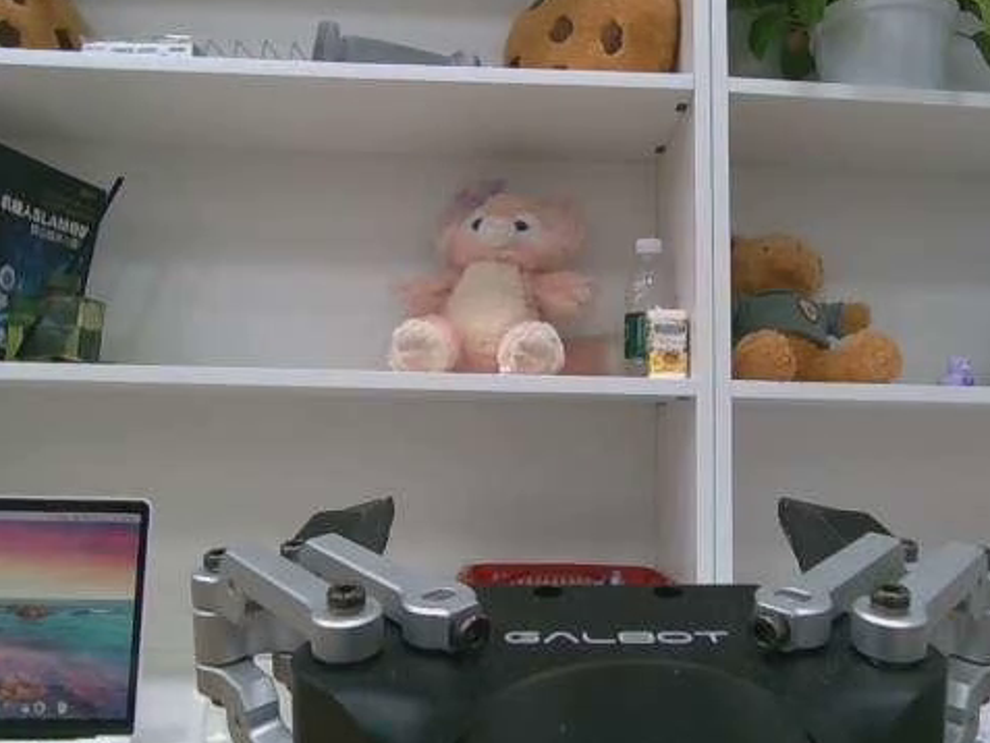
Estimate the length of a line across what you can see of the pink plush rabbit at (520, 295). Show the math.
Actual size ~ 18.1 cm
Edge pixels: (441, 274), (579, 311)
Size in the image = sqrt((579 - 441)**2 + (311 - 274)**2) = 143 px
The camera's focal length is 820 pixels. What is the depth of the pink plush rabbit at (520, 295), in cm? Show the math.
Depth = focal length * actual size / size in the image = 820 * 18.1 / 143 = 103.8 cm
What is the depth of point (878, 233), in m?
1.15
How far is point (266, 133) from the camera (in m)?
1.05
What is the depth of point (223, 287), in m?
1.09
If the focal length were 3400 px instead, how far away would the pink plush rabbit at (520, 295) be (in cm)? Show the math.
Depth = focal length * actual size / size in the image = 3400 * 18.1 / 143 = 430.3 cm
